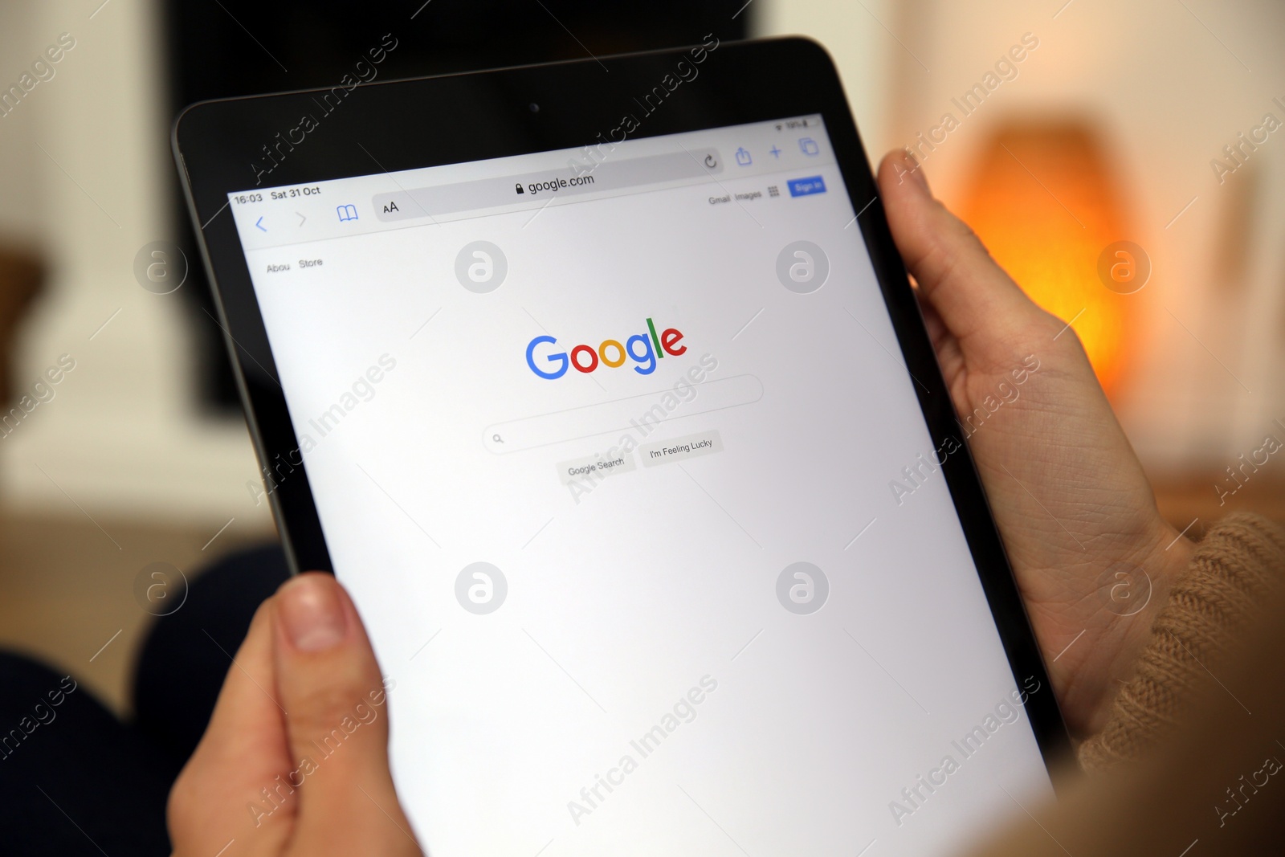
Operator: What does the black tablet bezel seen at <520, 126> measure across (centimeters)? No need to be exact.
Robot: around 15 cm
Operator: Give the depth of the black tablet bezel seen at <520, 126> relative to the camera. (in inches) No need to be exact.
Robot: around 8 in
